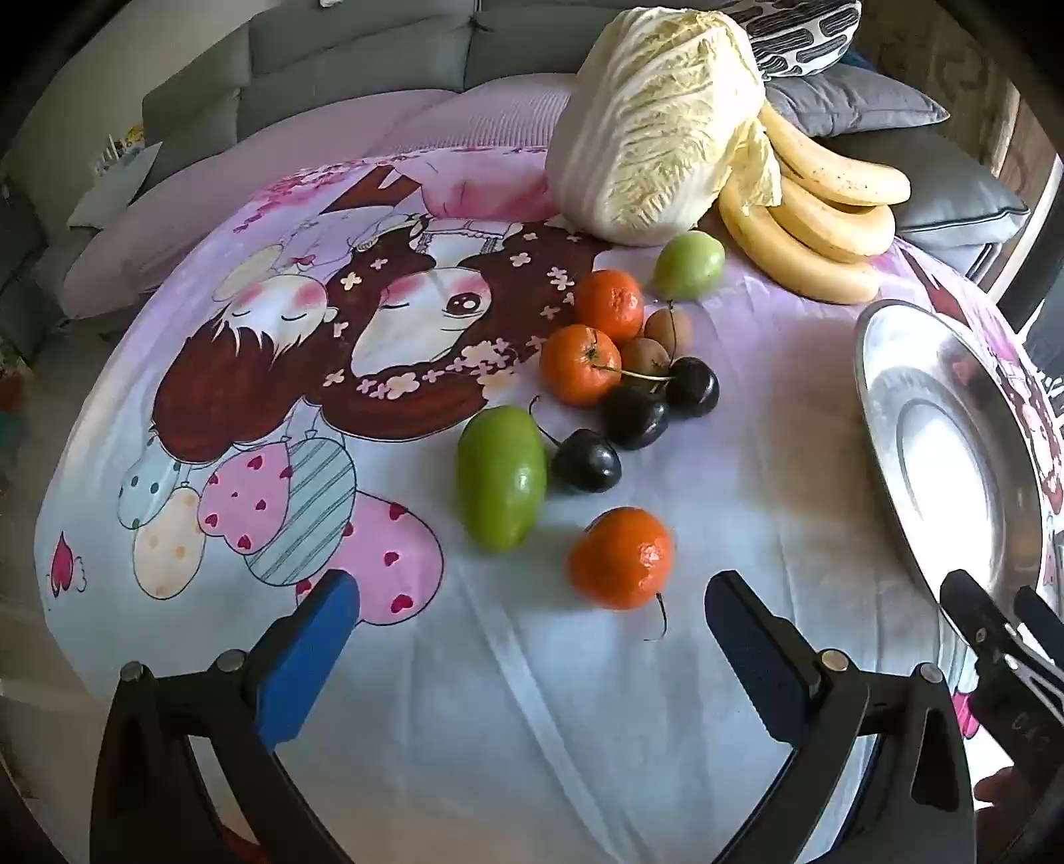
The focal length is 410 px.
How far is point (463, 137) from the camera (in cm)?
37.2
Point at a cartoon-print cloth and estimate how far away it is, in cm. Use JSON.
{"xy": [267, 430], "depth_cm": 18.6}
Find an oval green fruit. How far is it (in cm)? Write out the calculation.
Position in the image: (500, 463)
Endpoints: (501, 406), (501, 551)
Size in pixels = 551 - 406 = 145 px
Physical size ~ 5.4 cm
Distance = focal length * physical size / size in pixels = 410 * 5.4 / 145 = 15.3 cm
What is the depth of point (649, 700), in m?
0.125
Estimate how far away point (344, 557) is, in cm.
15.4
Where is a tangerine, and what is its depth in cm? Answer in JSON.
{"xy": [622, 556], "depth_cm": 12.7}
